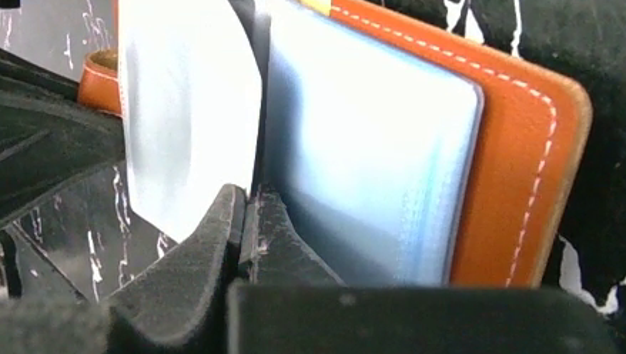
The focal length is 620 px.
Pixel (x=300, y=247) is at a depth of 10.1 centimeters.
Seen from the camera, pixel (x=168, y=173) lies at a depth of 19.1 centimeters.
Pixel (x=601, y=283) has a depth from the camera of 11.0 centimeters.
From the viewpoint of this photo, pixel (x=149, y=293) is 8.1 centimeters away.
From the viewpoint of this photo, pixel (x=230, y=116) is 15.3 centimeters away.
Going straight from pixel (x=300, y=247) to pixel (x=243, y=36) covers 5.9 centimeters.
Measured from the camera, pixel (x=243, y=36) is 13.9 centimeters away.
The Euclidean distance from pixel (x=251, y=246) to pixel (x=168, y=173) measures 9.5 centimeters.
